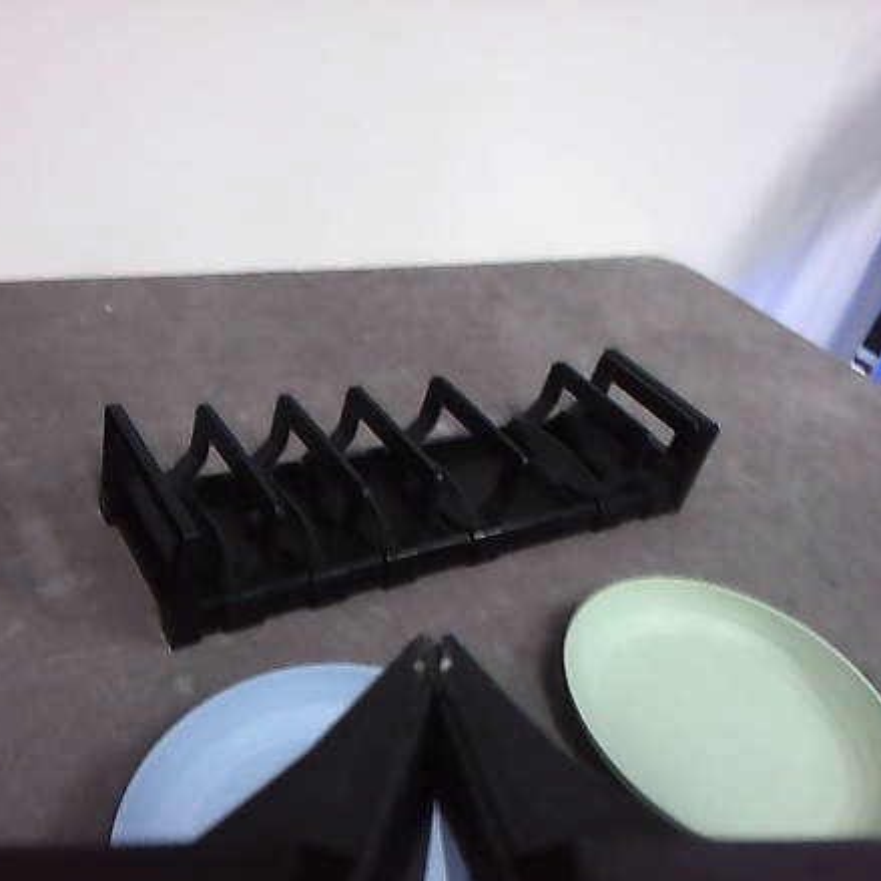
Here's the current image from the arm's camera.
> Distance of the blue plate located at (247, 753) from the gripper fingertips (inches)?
The blue plate located at (247, 753) sits 12.7 inches from the gripper's fingertips.
